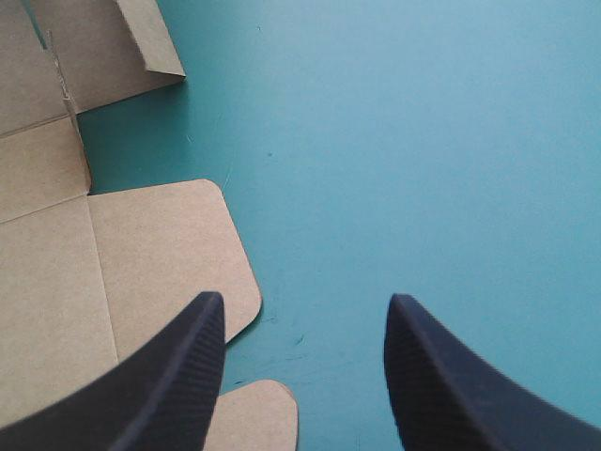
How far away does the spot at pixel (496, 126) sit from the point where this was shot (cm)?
Estimated at 38.4 cm.
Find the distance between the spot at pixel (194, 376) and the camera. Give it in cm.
It's roughly 9.3 cm from the lens.
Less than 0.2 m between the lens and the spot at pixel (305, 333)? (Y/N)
N.
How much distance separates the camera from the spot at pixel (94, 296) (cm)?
Maybe 32.3 cm.
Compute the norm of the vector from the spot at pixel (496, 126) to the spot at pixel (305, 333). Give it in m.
It's about 0.231 m.
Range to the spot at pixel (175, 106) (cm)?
The depth is 42.7 cm.
